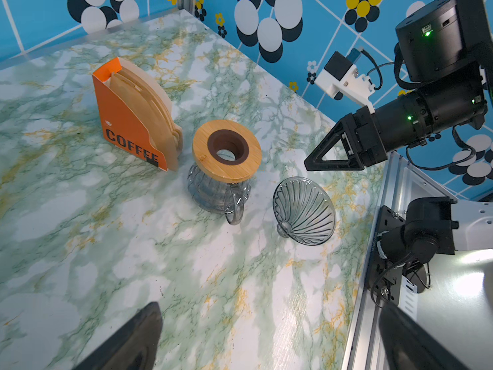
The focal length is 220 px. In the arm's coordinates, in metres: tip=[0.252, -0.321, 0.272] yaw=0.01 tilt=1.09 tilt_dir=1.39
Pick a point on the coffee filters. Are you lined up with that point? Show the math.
Coffee filters: pixel (143, 100)
Going straight down, the gripper lands at: (201, 335)
Gap right in the image ≈ -0.134 m
Gap up in the image ≈ 0.265 m
Image right, in the arm's axes = (cos(yaw), sin(yaw)) = (cos(0.01), sin(0.01)) = (1.000, 0.010)
Image up, in the arm's axes = (-sin(yaw), cos(yaw)) = (-0.010, 1.000)
Move = gap right × image right + gap up × image up = -0.134 × (1.000, 0.010) + 0.265 × (-0.010, 1.000) = (-0.137, 0.264) m
Goal = tip + move = (0.252, -0.321) + (-0.137, 0.264) = (0.115, -0.057) m
Distance to move = √((-0.137)² + 0.264²) = 0.297 m
Lined up (within 0.02 m)? 0.297 ≥ 0.02, so no
